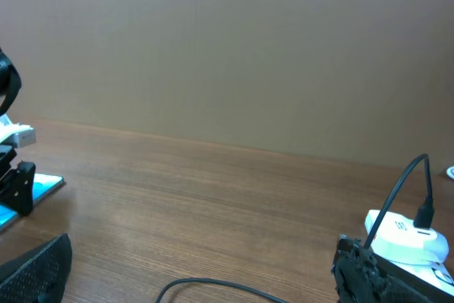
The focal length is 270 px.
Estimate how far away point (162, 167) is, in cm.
53.4
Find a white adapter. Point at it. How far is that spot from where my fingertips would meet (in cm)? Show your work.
Where the fingertips would meet: at (202, 251), depth ~ 9.5 cm
White adapter: at (406, 244), depth ~ 28.8 cm
Ahead = object depth - fingertip depth = 28.8 - 9.5 = 19.3 cm
Right of the fingertips ~ 21.7 cm
Down from the fingertips ~ 6.5 cm
Total distance = sqrt(ahead**2 + right**2 + down**2) = sqrt(19.3**2 + 21.7**2 + 6.5**2) = 29.8 cm
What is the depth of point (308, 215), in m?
0.411
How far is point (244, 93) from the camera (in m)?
0.582
